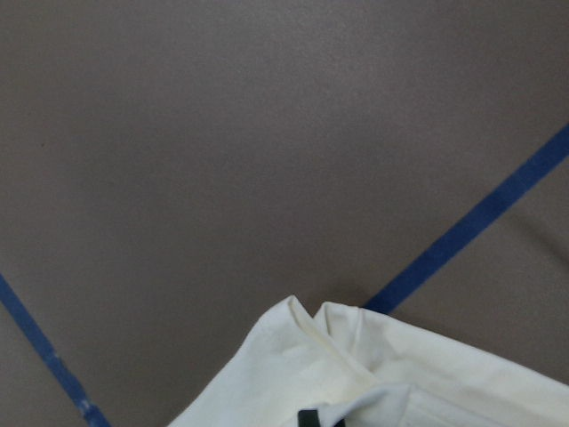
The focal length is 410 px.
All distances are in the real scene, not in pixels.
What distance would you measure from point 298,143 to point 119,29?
121 mm

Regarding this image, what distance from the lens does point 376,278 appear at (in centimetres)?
18.7

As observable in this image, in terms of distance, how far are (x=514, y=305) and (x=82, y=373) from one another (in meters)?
0.22

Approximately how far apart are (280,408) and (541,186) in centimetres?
14.9

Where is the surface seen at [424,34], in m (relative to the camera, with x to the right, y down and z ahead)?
(0.064, -0.082, 0.189)

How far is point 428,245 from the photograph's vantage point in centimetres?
18.2

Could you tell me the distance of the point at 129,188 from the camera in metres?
0.22

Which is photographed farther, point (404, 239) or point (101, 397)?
point (101, 397)

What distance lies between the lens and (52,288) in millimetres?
228

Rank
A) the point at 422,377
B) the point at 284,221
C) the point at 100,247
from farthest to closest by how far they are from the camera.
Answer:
1. the point at 100,247
2. the point at 284,221
3. the point at 422,377

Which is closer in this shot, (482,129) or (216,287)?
(482,129)

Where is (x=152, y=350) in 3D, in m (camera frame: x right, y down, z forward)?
(-0.069, 0.071, 0.213)

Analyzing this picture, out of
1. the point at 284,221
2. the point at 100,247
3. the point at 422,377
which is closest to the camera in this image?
the point at 422,377

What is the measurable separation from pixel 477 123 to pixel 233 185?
11.7 cm

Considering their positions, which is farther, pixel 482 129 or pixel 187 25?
pixel 187 25

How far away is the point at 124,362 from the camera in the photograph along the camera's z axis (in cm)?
21.6

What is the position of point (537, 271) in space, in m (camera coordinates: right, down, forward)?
(0.106, 0.025, 0.173)

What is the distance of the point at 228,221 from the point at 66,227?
0.10 m

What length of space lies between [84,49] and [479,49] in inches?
8.10

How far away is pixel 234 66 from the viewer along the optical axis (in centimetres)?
20.9

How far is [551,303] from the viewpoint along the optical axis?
171 mm

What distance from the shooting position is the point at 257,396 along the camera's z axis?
0.619 feet

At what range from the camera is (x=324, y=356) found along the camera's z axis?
0.18 m
